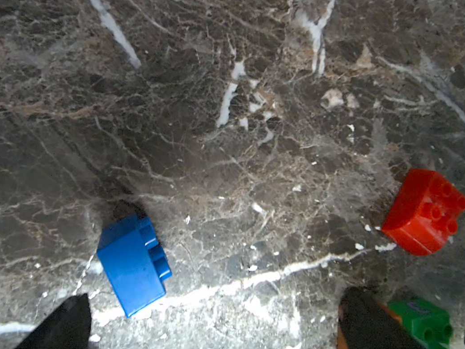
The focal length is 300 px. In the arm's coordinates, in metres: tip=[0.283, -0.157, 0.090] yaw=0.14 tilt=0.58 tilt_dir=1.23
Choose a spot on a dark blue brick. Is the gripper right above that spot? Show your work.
Dark blue brick: at (134, 264)
Where the gripper would land: (173, 238)
Offset right in the image ≈ -0.022 m
Offset up in the image ≈ -0.001 m
Image right, in the arm's axes = (cos(yaw), sin(yaw)) = (cos(0.14), sin(0.14)) = (0.990, 0.140)
Image up, in the arm's axes = (-sin(yaw), cos(yaw)) = (-0.140, 0.990)
Move = offset right × image right + offset up × image up = -0.022 × (0.990, 0.140) + (-0.001) × (-0.140, 0.990) = (-0.022, -0.004) m
New position = tip + move = (0.283, -0.157) + (-0.022, -0.004) = (0.261, -0.161) m
Length of the move = √((-0.022)² + (-0.004)²) = 0.022 m
Lined up (within 0.02 m)? 0.022 ≥ 0.02, so no
